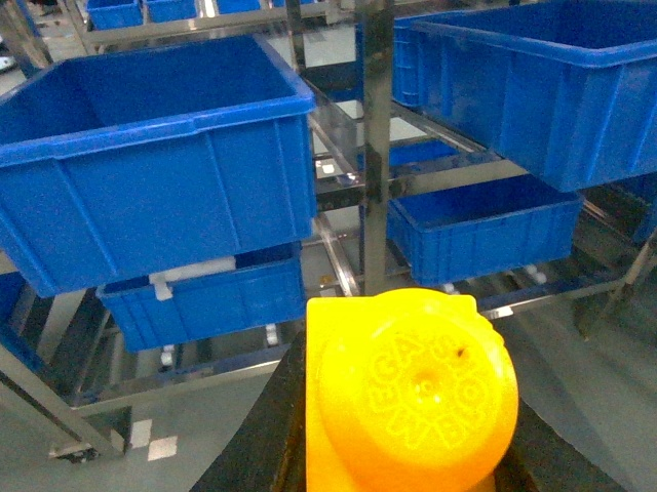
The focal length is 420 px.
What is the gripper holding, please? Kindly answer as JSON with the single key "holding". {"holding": "yellow toy block"}
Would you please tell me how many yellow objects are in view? Just one
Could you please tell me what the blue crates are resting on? A metal rack
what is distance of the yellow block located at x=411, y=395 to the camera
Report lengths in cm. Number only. 6.2
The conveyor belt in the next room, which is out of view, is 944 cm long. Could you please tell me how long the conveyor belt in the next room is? 944 cm
